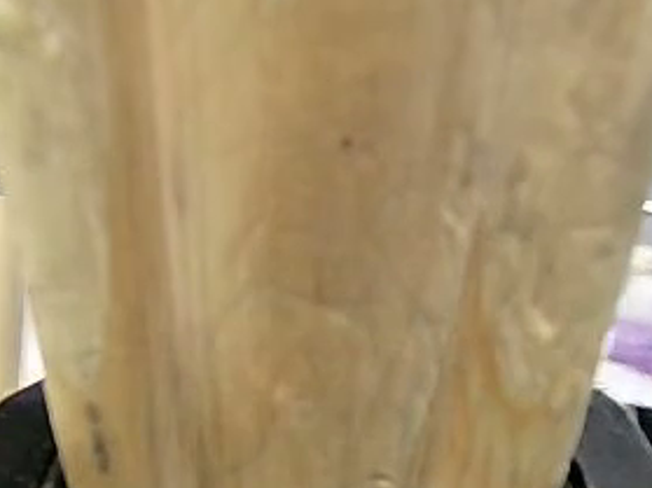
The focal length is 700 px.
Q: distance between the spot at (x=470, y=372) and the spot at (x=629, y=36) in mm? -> 25 mm.
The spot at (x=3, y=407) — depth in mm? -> 72 mm.
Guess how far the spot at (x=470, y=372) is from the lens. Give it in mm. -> 53 mm.
